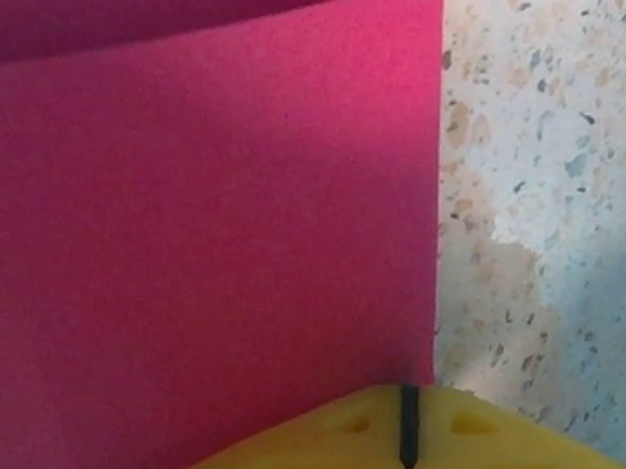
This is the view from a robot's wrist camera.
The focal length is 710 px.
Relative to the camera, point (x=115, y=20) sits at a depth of 6.1 centimeters.
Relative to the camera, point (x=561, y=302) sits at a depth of 11.0 centimeters.
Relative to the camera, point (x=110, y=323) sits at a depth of 7.0 centimeters.
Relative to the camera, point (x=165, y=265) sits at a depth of 7.1 centimeters.
